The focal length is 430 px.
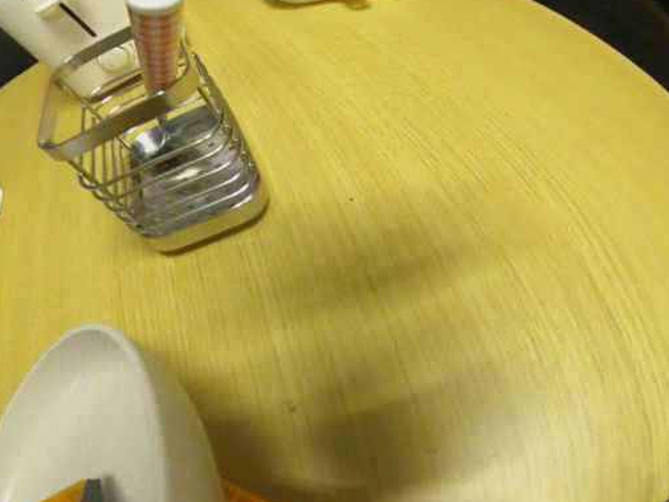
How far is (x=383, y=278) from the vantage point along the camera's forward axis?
18.1cm

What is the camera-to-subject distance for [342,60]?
0.897 feet

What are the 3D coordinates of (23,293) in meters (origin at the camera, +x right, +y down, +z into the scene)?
(-0.196, 0.027, 0.224)

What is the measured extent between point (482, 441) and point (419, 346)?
0.159 ft

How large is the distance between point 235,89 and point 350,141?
0.108 meters

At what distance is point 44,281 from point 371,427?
8.46 inches

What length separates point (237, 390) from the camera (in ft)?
0.544

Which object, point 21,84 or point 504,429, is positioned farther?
point 21,84

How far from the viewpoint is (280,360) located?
0.556ft

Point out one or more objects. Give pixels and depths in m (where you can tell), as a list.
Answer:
- white plate [105,443]
- wooden table [489,257]: 0.177 m
- metal wire basket [164,158]
- spoon [156,32]: 0.092 m

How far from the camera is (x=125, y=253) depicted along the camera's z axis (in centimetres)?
21.9

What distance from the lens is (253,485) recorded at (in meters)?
0.144

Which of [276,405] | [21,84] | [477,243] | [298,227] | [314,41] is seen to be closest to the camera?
[276,405]

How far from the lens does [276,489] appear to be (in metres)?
0.141

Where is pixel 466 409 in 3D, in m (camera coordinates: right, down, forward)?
(0.053, 0.061, 0.146)

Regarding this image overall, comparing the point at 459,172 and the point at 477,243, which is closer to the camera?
the point at 477,243

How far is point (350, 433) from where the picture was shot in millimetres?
149

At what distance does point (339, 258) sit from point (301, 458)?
0.095 meters
